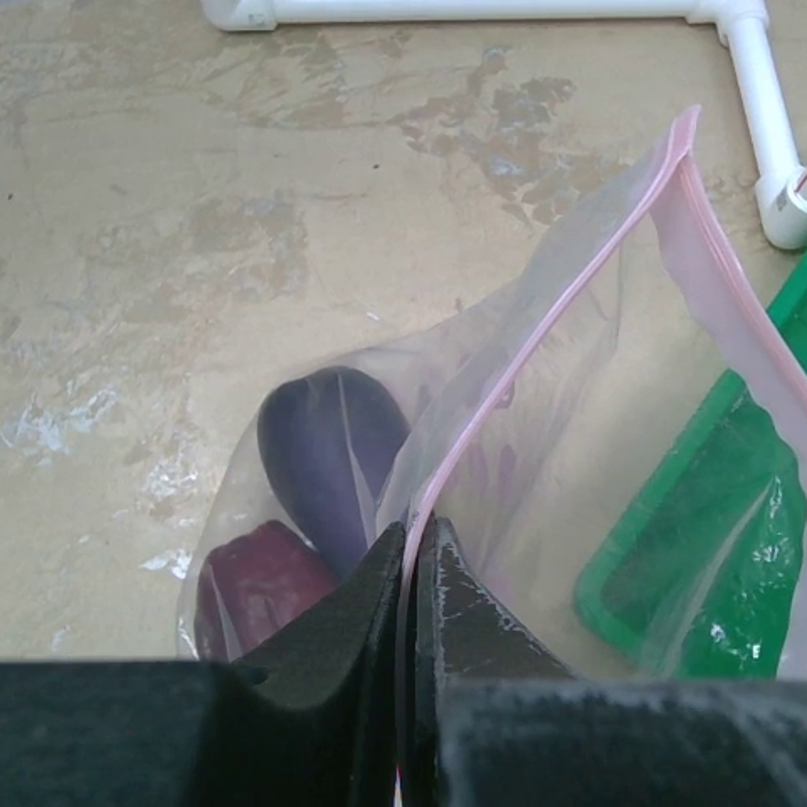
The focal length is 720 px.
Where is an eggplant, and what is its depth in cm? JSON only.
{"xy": [332, 427], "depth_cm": 34.6}
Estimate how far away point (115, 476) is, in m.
0.406
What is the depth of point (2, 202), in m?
0.466
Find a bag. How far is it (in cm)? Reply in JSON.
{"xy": [599, 421], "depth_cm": 42.4}
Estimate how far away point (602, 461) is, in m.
0.416
